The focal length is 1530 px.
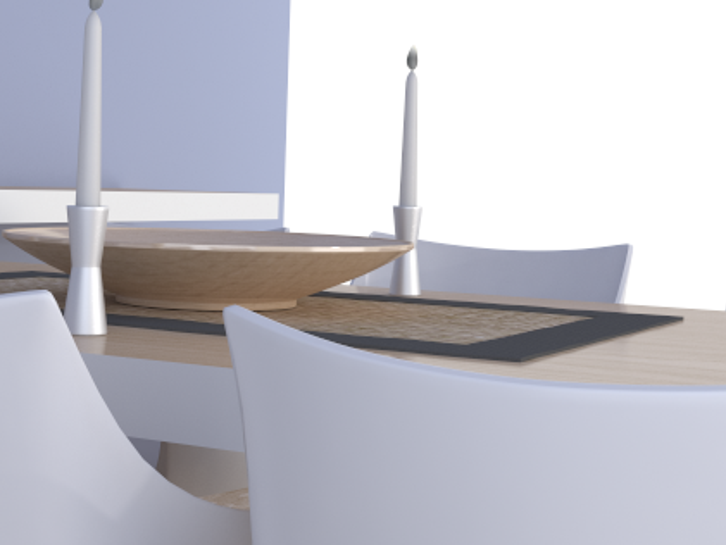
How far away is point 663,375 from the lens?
4.34 ft

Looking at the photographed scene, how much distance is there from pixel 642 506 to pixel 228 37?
365cm

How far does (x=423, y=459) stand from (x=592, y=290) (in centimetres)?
158

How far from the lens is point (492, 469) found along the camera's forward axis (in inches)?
32.9

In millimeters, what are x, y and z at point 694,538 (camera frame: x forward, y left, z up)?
(805, -166, -135)

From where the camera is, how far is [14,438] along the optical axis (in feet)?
3.43

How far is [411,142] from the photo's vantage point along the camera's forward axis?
83.7 inches

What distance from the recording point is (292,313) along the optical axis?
69.4 inches

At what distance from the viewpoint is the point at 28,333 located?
1028 mm

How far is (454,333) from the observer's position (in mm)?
1592

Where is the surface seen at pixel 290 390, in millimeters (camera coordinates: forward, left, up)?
(918, 44, -70)

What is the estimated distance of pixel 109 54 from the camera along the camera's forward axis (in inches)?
150

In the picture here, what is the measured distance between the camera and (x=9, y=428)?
1043 mm

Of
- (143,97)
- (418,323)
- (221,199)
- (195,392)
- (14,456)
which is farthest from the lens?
(143,97)

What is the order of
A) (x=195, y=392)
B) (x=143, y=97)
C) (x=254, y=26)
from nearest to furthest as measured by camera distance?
(x=195, y=392) → (x=143, y=97) → (x=254, y=26)

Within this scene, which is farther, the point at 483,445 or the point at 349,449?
the point at 349,449

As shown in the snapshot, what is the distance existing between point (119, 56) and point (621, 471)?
320cm

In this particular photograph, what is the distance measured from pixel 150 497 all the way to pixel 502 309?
2.79 feet

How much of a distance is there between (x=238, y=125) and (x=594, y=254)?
215 centimetres

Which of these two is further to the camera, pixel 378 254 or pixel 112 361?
pixel 378 254

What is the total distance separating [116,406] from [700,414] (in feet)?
2.06

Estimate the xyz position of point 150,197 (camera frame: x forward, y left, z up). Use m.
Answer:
(3.18, 0.45, 0.16)
